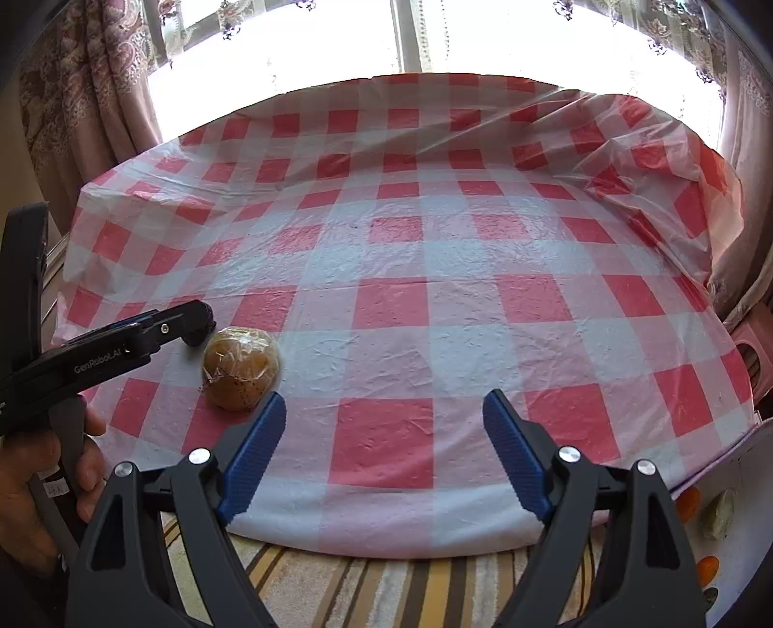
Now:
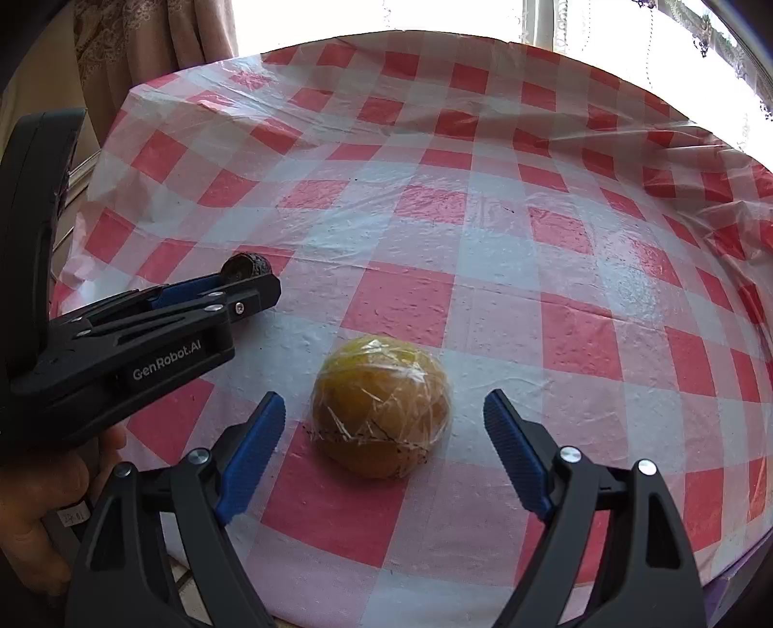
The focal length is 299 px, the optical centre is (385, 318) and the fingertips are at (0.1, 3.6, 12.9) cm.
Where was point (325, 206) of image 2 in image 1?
[226, 259]
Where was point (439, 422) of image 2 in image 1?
[261, 367]
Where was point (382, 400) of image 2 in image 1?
[224, 355]
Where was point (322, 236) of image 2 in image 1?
[221, 281]
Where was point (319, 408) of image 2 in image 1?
[202, 372]
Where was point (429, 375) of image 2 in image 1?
[255, 341]
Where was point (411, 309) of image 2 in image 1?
[267, 313]
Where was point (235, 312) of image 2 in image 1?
[161, 331]
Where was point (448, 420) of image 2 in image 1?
[271, 368]
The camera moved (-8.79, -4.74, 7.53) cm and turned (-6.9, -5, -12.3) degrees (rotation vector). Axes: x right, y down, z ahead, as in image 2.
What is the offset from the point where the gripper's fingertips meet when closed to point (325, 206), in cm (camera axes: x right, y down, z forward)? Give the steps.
In image 1: (226, 259)
Lens distortion: too large to triangulate
Depth by eye ≈ 24.2 cm
Right of the camera ≈ -5.2 cm
Down from the camera ≈ -9.7 cm
Offset = (right, down, depth) - fingertips = (-5.2, -9.7, 24.2) - (0.1, 3.6, 12.9) = (-5.3, -13.3, 11.3) cm
Would closing now pinch that exact spot? no
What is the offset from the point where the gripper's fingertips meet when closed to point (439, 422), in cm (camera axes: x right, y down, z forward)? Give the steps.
In image 1: (261, 367)
Lens distortion: too large to triangulate
Depth by eye ≈ 11.0 cm
Right of the camera ≈ 2.1 cm
Down from the camera ≈ 4.1 cm
Offset = (right, down, depth) - fingertips = (2.1, 4.1, 11.0) - (0.1, 3.6, 12.9) = (2.0, 0.5, -1.9) cm
Would closing now pinch that exact spot? maybe
